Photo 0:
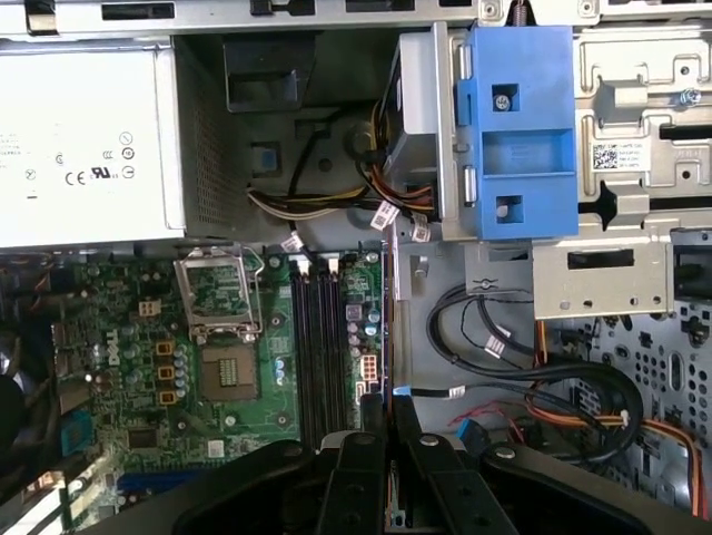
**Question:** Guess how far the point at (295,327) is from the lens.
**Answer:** 32.0 cm

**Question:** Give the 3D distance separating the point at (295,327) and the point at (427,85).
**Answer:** 19.9 cm

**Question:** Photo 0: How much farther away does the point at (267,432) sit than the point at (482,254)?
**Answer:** 4.5 cm

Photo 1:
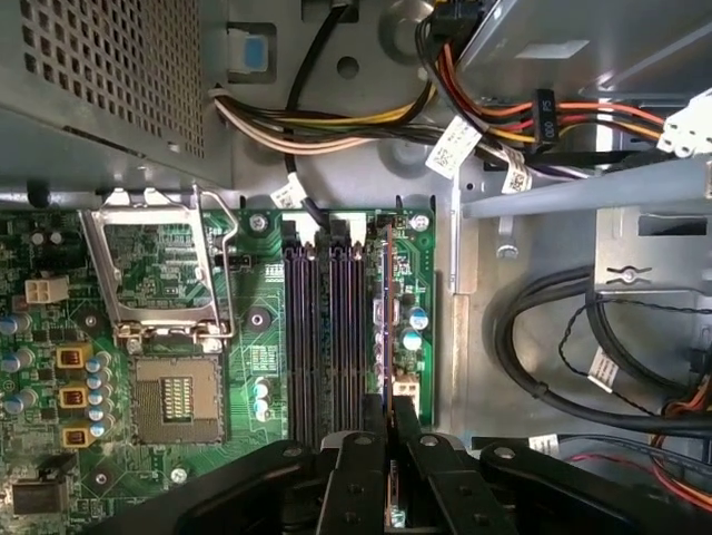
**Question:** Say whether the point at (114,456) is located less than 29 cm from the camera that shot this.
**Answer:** yep

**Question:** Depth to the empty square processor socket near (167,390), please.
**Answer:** 20.1 cm

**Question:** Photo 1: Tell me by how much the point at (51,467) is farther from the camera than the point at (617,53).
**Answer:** 5.9 cm

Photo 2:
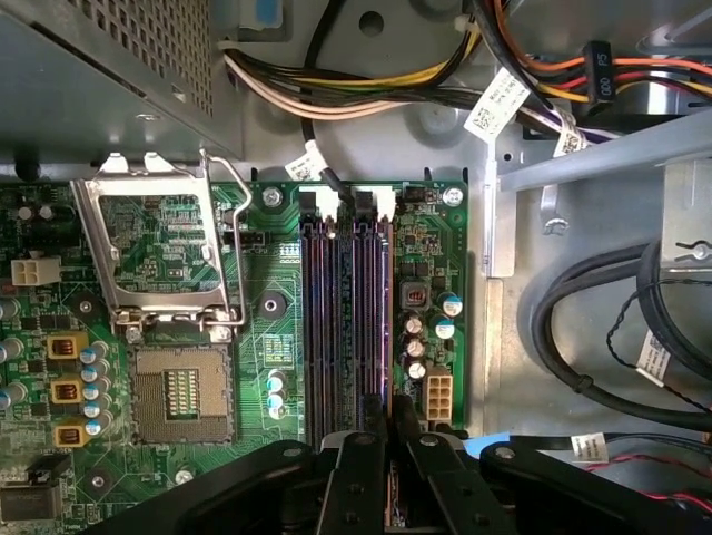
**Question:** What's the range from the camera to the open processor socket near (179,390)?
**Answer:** 18.2 cm

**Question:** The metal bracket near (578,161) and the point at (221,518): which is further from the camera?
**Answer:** the metal bracket near (578,161)

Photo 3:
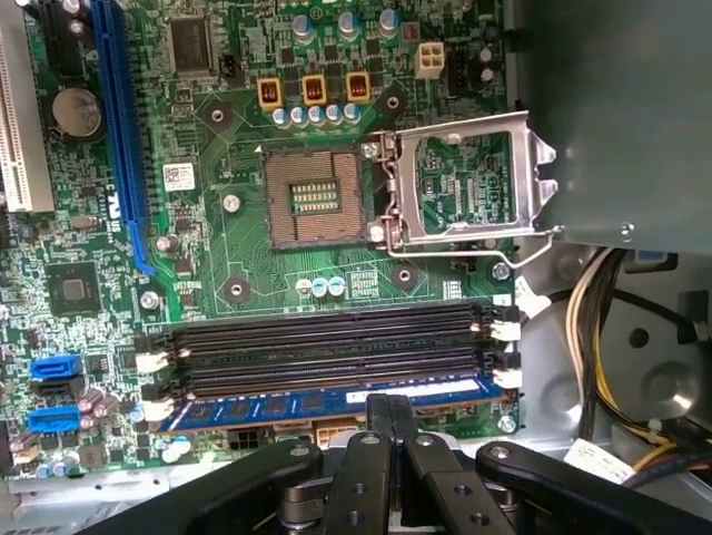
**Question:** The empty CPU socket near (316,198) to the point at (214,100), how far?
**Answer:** 6.0 cm

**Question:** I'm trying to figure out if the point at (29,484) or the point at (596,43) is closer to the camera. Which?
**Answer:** the point at (596,43)

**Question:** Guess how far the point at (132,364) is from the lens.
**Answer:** 19.7 cm

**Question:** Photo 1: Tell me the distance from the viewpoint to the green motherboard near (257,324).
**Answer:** 20.0 cm

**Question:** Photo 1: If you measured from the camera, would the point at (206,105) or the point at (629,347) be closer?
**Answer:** the point at (206,105)

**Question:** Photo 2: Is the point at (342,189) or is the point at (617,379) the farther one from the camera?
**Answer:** the point at (617,379)

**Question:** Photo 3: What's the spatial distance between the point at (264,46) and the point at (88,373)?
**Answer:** 16.5 cm

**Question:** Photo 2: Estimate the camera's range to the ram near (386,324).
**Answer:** 16.9 cm

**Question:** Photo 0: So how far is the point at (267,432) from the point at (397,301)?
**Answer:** 13.9 cm

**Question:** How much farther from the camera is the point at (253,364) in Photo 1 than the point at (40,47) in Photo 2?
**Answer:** 13.8 cm

